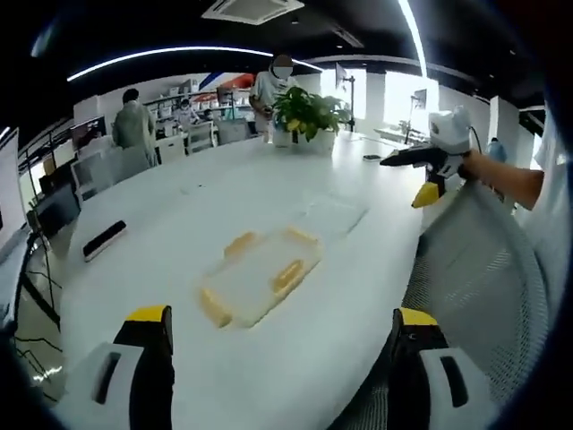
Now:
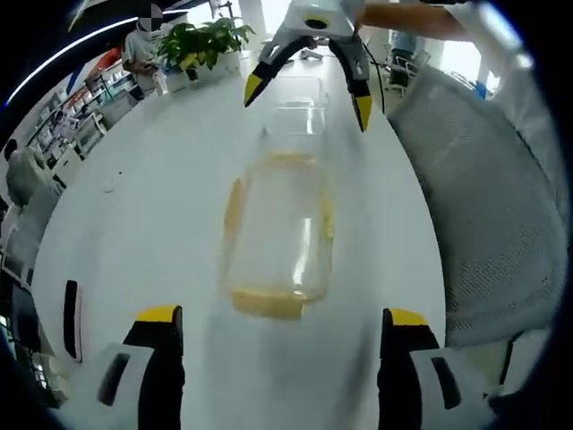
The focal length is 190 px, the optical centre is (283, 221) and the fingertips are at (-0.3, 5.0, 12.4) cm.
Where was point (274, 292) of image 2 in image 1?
[224, 306]
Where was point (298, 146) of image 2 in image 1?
[318, 233]
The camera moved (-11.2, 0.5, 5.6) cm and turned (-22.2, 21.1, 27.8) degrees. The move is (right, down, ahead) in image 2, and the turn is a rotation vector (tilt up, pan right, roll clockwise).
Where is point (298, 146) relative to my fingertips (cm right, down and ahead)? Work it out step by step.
In image 1: (318, 233)
Lens distortion: small
Corrected for the turn = (318, 233) rotated by (22.2, -21.1, -27.8) degrees = (232, 158)
Shift in x = 232 - 298 = -66 px
Pixels from centre = 232 - 283 = -51 px
Depth = (focal length * move right - pixels from centre * move ahead) / shift = (190 * (-11.2) - (-51) * 5.6) / (-66) = (-2128 - (-285.6)) / (-66) = -1842.4 / (-66) = 27.9 cm
Right of the camera ≈ 2.3 cm
Down from the camera ≈ -11.7 cm
From the fingertips = (right, down, depth) - fingertips = (2.3, -11.7, 27.9) - (-0.3, 5.0, 12.4) = (2.6, -16.7, 15.5) cm
Would closing now pinch that exact spot? no
